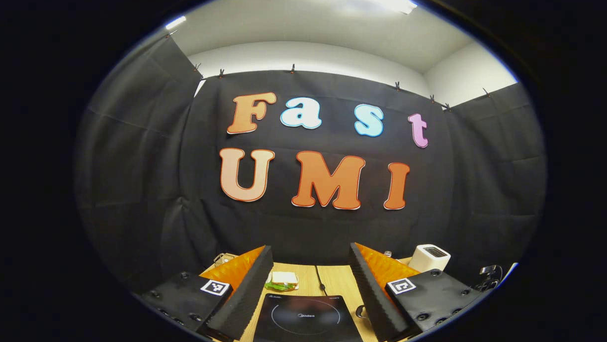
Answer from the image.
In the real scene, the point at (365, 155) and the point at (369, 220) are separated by 39.4 cm, point to point.
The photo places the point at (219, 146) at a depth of 81.0 cm.
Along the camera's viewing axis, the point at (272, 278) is 51.5 cm out.
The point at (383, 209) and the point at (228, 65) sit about 214.9 cm from each other.
